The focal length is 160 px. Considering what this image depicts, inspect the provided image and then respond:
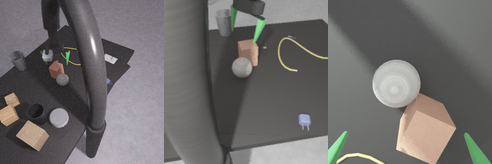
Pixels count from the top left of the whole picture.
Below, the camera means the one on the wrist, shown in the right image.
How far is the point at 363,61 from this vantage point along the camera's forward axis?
9.71 inches

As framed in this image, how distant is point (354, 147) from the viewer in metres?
0.282

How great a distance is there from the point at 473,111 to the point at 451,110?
0.037 metres

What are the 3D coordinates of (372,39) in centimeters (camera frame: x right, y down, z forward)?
(-5.7, -6.5, 23.9)

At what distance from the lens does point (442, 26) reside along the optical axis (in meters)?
0.233

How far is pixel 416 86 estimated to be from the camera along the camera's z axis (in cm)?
20.0

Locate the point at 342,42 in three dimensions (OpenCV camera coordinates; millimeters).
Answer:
(-104, -62, 240)

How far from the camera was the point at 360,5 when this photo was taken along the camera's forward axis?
0.227 m

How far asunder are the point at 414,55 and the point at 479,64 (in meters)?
0.103

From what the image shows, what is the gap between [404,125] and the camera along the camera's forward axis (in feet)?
0.691

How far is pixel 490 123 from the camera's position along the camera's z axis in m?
0.270

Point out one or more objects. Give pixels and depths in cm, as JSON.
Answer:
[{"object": "block", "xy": [424, 129], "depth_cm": 18.7}, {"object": "ball", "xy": [396, 83], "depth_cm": 18.7}]

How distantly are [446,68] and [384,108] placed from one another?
4.84 inches

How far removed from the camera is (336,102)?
0.263 m
